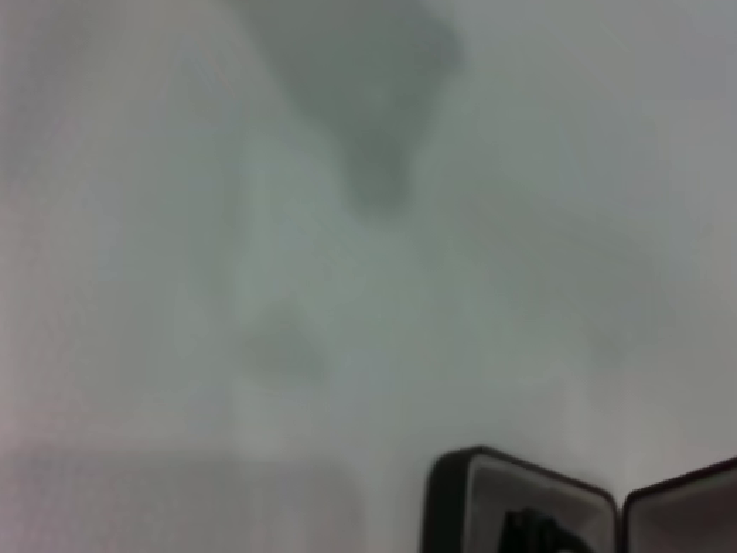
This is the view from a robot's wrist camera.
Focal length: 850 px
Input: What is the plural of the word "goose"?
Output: The plural of "goose" is "geese".
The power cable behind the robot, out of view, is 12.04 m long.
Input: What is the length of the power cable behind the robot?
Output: 12.04 m
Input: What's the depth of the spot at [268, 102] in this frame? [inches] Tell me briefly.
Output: Close to 7.9 in.
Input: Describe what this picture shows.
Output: It is a blurry view of a pale grey surface with darker smudges or shadows, and two dark-edged grey shapes, possibly gripper fingers, at the bottom right.
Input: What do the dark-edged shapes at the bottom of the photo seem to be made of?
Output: They look like they are made of plastic or rubber.
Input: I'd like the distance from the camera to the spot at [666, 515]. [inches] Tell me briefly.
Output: 8.8 in from the camera.
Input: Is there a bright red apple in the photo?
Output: No, there isn't.
